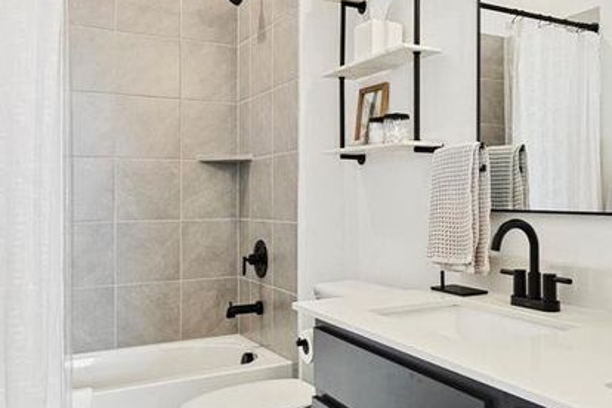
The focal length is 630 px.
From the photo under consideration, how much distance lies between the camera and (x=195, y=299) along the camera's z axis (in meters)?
3.36

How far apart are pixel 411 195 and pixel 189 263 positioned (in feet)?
4.90

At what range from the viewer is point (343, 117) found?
2660 mm

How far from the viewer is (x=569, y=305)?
155cm

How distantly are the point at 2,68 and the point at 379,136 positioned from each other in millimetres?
1315

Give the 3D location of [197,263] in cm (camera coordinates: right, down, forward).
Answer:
(-54, 31, 336)

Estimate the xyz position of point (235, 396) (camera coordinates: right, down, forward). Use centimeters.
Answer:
(-24, 68, 230)

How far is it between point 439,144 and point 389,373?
3.12 ft

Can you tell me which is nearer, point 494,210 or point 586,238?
point 586,238

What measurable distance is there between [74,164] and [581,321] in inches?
98.6

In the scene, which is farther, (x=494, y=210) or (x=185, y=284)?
(x=185, y=284)

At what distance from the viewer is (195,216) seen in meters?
3.37

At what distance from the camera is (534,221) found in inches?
66.8

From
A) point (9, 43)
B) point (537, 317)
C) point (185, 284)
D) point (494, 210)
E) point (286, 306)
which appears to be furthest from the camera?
point (185, 284)

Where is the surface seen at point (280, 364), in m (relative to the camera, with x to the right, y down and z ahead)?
(-0.10, 0.70, 2.80)

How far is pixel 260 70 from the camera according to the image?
10.1 ft

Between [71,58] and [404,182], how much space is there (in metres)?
1.80

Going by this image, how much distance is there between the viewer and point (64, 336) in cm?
240

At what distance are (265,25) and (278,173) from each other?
2.42 ft

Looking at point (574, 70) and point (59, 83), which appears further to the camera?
point (59, 83)

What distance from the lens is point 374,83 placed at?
252 centimetres

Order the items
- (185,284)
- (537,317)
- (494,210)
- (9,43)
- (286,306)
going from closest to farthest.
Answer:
(537,317)
(494,210)
(9,43)
(286,306)
(185,284)

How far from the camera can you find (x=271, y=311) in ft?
9.80
